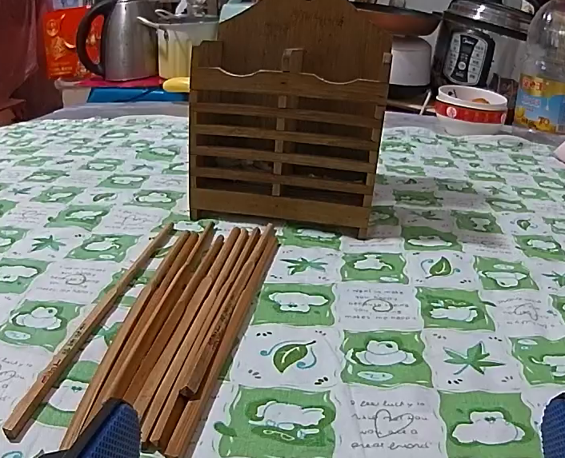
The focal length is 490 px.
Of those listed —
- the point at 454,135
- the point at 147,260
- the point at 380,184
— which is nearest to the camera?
the point at 147,260

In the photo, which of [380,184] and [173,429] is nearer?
[173,429]

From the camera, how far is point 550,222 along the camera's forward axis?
40.7 centimetres

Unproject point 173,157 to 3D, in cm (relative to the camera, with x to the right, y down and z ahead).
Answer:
(-12.2, -8.0, 53.4)

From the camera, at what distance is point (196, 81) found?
0.347 m

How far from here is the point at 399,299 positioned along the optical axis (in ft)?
0.931

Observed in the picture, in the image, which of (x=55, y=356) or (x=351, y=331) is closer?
(x=55, y=356)

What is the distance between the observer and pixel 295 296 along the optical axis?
285mm

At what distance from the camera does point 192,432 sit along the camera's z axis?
182 mm

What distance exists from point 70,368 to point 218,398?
0.076 meters

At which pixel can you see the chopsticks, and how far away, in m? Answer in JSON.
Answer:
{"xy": [182, 334], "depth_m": 0.239}

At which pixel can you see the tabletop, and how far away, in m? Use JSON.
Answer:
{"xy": [422, 245], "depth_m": 0.351}

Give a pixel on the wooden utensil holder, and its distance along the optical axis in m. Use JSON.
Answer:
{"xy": [289, 141], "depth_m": 0.354}

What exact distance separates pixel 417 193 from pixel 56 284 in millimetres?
333

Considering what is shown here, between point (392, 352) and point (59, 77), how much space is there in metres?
2.250

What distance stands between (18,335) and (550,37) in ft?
2.798

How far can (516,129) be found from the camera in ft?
2.437

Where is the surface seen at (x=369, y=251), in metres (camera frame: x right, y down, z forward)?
(0.060, 0.015, 0.340)

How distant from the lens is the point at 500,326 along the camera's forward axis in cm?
25.6

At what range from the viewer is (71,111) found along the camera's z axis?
878mm
